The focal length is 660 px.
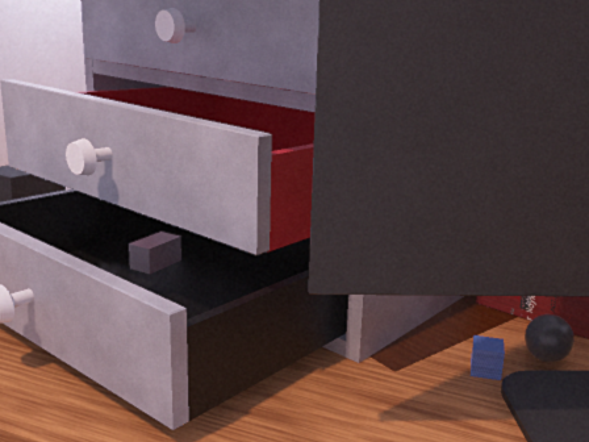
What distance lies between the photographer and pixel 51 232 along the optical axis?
68.0cm

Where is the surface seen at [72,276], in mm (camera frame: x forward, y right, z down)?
(460, -147, 37)

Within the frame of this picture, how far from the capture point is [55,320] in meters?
0.490

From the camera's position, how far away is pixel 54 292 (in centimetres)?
48.2

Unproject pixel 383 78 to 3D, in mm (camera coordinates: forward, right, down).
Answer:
(343, 47, -75)

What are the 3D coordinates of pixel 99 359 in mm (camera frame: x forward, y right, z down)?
(460, -130, 93)

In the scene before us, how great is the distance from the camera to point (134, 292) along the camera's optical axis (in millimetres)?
420

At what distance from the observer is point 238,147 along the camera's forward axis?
1.402ft

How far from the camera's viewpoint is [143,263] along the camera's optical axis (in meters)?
0.650

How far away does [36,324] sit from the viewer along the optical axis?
1.681 ft

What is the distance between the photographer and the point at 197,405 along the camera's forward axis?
17.01 inches

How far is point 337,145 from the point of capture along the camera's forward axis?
0.354 m
